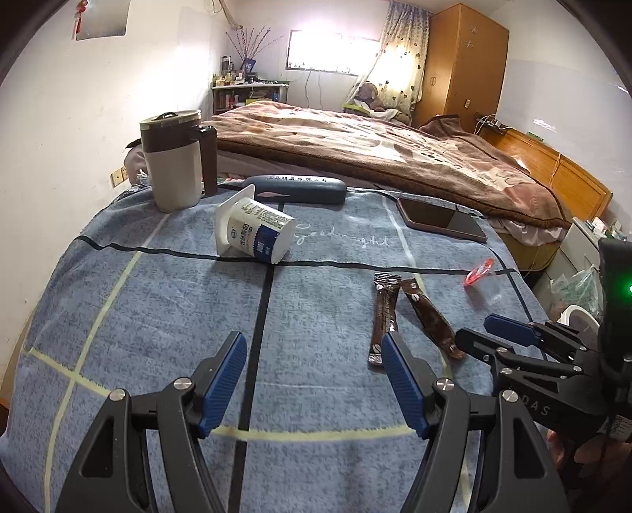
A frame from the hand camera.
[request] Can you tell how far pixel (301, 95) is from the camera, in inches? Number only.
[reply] 85.2
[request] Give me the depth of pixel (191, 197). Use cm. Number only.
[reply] 28.7
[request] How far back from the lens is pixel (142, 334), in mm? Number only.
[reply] 159
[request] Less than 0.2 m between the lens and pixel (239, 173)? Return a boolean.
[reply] False
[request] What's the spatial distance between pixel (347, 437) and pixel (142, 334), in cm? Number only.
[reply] 17.3
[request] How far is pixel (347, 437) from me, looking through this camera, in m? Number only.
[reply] 0.129
